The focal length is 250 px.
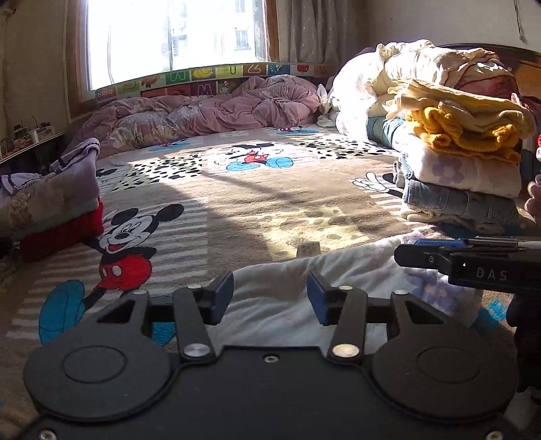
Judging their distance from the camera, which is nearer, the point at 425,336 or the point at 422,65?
the point at 425,336

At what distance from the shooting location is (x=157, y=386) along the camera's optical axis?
0.044m

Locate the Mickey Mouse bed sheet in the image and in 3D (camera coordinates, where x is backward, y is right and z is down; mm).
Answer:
[237, 203], at (-506, -70, -31)

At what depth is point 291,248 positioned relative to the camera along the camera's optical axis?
36.4 cm

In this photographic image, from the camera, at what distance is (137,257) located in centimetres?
33.8

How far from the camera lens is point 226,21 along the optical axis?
1.375 m

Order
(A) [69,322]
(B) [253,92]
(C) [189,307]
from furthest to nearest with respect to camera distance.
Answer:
(B) [253,92]
(A) [69,322]
(C) [189,307]

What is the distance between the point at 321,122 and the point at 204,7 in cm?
121.6

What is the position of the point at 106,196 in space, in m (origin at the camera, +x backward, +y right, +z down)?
(-0.605, -0.472, -0.063)

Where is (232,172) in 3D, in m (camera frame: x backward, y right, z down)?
(-0.683, -0.110, -0.126)

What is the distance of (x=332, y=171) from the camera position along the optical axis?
2.157 ft

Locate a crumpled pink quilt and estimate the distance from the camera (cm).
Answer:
(210, 111), 131.8 cm

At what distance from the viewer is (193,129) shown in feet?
4.188

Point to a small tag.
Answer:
(308,249)

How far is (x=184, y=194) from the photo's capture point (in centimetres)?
55.9

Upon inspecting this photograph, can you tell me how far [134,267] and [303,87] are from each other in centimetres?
146.2

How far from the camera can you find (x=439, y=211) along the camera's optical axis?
36.7cm

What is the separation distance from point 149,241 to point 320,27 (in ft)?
6.108

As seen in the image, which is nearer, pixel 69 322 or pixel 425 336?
pixel 425 336

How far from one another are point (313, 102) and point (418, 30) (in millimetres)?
915
